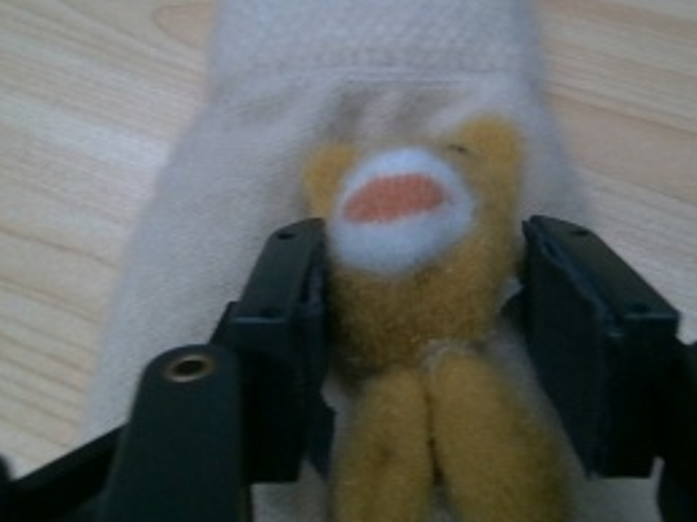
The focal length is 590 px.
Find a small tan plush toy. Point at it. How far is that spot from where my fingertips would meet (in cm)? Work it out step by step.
Where the fingertips would meet: at (421, 268), depth ≈ 11.2 cm
Small tan plush toy: at (413, 203), depth ≈ 8.2 cm
Forward = object depth - fingertip depth = 8.2 - 11.2 = -3.0 cm
Right of the fingertips ≈ -0.4 cm
Down from the fingertips ≈ -1.1 cm
Distance = √(forward² + right² + down²) = √((-3.0)² + (-0.4)² + (-1.1)²) = 3.2 cm
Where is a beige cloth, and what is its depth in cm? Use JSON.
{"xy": [375, 39], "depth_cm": 12.7}
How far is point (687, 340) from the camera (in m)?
0.114
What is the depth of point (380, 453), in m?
0.077
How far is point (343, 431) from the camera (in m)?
0.082
